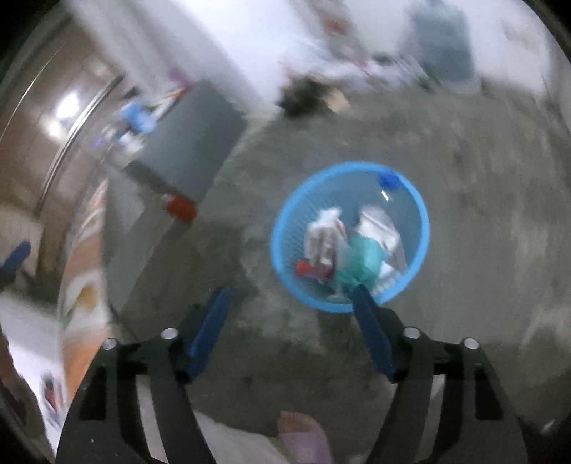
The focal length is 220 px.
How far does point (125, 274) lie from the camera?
1171mm

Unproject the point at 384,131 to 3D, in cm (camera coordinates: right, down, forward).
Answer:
(30.7, -34.2, 62.7)

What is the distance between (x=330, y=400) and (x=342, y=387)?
0.04 meters

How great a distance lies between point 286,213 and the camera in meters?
0.39

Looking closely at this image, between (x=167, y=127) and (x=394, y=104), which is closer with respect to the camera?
(x=394, y=104)

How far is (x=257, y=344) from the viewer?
0.53m

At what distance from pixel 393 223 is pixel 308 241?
6.29 inches

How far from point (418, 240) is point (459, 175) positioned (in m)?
0.37

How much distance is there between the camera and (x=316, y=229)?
0.41 meters

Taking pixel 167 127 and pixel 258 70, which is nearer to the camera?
pixel 167 127

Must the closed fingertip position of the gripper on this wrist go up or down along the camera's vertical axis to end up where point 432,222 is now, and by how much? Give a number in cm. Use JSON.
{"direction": "up", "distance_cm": 6.6}

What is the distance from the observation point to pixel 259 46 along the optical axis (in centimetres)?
78.9

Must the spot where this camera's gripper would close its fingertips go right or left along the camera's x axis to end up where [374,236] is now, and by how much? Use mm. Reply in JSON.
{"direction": "right", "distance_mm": 124}

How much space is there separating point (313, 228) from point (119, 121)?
55.56 inches

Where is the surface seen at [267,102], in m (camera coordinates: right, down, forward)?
(-0.130, -0.680, 0.984)

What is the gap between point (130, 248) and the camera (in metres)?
1.28

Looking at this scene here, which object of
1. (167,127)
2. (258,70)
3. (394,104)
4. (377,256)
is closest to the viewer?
(377,256)

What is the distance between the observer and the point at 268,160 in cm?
85.0

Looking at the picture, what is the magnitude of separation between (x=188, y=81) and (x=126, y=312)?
1.32 m

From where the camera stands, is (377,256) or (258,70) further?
(258,70)

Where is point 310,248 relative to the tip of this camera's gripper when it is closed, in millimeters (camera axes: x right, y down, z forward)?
(33, -11, 283)

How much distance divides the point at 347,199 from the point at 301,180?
0.33 m

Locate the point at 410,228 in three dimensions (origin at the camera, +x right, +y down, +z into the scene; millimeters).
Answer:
(177, -10, 295)

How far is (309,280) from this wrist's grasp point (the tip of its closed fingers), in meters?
0.25

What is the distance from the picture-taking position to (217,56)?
745 millimetres

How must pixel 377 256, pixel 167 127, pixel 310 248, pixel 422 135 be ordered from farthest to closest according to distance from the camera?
pixel 167 127, pixel 422 135, pixel 310 248, pixel 377 256

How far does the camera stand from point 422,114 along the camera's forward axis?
57.8 centimetres
